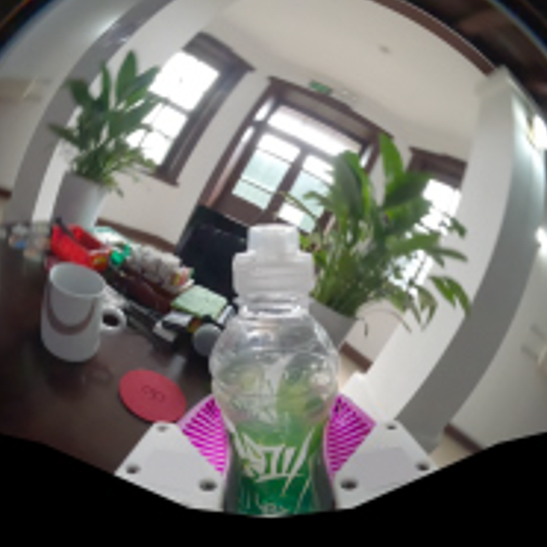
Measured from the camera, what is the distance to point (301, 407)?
0.275ft

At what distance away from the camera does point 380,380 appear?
3.933 feet

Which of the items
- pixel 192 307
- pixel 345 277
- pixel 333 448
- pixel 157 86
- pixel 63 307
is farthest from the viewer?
pixel 157 86

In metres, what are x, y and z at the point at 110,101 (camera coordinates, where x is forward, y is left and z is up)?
(0.435, 0.418, 0.451)

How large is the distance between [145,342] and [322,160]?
371.8 cm

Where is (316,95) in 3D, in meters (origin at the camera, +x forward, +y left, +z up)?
(2.905, -0.593, 2.489)

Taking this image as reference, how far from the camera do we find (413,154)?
295.2 centimetres

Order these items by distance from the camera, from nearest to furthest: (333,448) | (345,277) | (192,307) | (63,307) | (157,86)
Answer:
1. (333,448)
2. (63,307)
3. (192,307)
4. (345,277)
5. (157,86)

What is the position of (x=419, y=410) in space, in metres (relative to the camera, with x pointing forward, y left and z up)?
(0.899, -0.664, -0.612)

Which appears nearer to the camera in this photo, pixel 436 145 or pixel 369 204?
pixel 369 204

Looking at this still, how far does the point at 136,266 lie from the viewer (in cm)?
48.8

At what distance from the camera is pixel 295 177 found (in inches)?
139.29

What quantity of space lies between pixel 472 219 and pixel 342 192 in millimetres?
1007

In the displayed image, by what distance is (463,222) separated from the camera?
41.56 inches

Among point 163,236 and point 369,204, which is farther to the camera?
point 163,236

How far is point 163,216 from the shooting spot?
3304 millimetres

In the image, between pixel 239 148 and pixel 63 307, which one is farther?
pixel 239 148

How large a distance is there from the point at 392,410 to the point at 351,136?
3.69 meters

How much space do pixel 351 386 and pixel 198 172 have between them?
3.15m

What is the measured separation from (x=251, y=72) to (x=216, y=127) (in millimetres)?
1058

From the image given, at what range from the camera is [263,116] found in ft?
10.76

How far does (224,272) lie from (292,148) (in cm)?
314.3

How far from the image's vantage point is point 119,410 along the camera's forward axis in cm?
21.0
